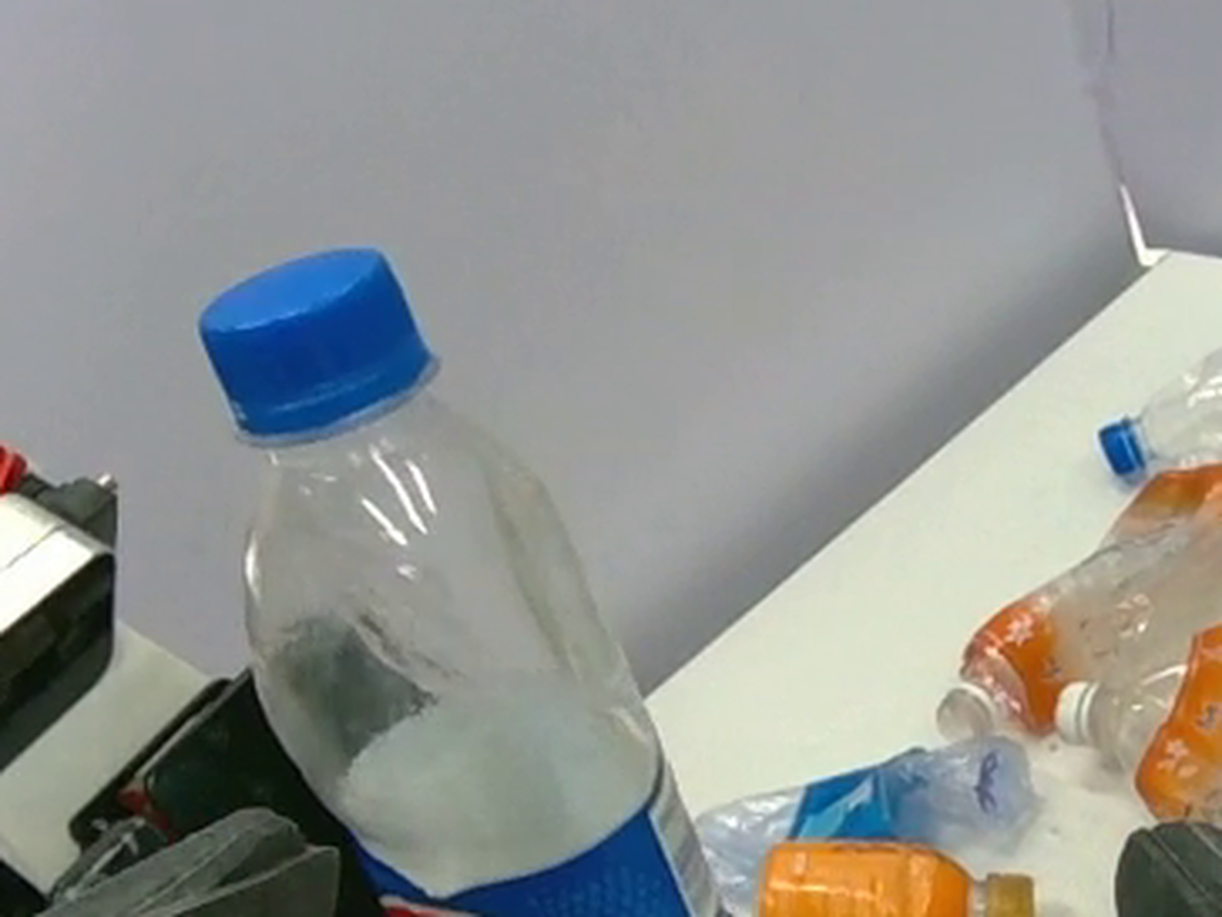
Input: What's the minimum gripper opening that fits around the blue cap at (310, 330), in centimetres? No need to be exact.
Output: 3
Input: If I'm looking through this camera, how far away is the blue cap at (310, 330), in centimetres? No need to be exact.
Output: 20
